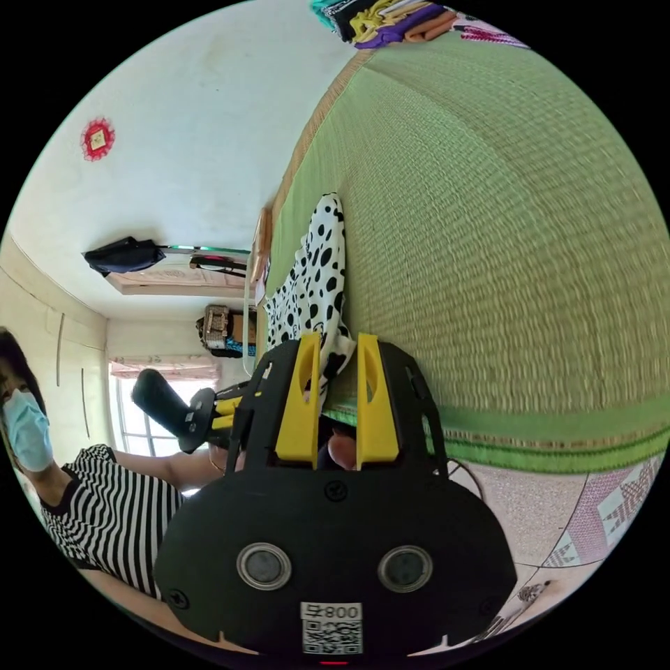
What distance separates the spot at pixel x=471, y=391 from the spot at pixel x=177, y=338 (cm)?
Around 379.9 cm, point to point.

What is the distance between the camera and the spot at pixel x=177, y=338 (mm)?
Around 2668 mm.

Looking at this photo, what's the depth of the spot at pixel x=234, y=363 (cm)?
It's 308.2 cm away.

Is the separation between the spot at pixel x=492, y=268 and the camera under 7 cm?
nope

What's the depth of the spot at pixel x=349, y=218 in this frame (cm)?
Depth: 25.8 cm.

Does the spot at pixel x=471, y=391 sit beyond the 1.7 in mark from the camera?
yep

